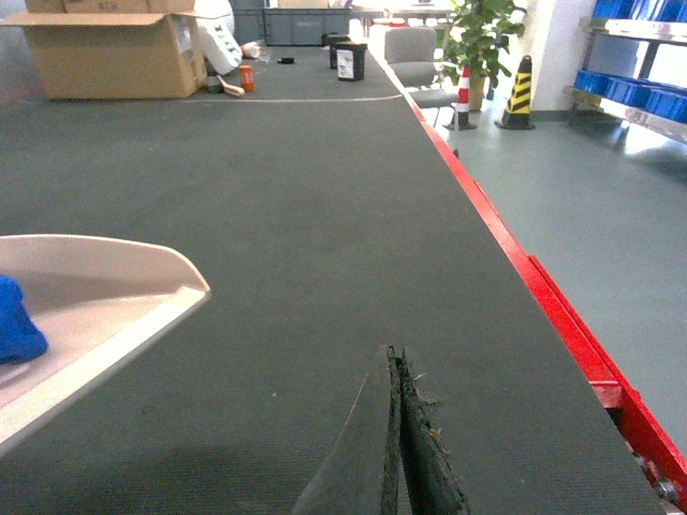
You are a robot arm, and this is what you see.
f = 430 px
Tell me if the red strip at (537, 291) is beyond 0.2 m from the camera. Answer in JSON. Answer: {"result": true}
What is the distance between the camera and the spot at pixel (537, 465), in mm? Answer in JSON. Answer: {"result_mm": 322}
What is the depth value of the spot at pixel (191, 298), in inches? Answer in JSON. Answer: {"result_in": 10.5}
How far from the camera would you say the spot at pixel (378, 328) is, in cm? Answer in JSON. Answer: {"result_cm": 45.1}
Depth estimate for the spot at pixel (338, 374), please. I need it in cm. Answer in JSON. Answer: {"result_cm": 39.5}
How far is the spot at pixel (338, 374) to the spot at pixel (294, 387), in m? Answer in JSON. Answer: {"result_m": 0.042}
